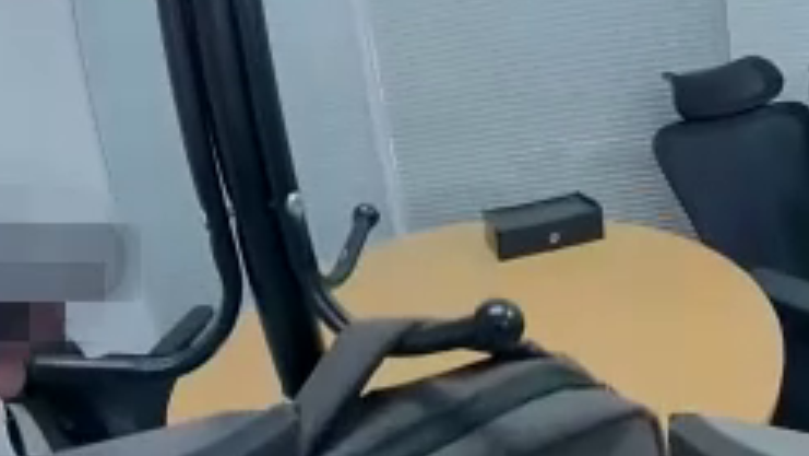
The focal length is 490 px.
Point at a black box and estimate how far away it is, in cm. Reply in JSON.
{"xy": [545, 224], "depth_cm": 101.1}
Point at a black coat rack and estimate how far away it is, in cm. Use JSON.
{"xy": [214, 14], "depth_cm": 21.0}
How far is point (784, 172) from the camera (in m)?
1.13
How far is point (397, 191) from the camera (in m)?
1.45
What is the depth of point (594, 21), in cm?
129.6
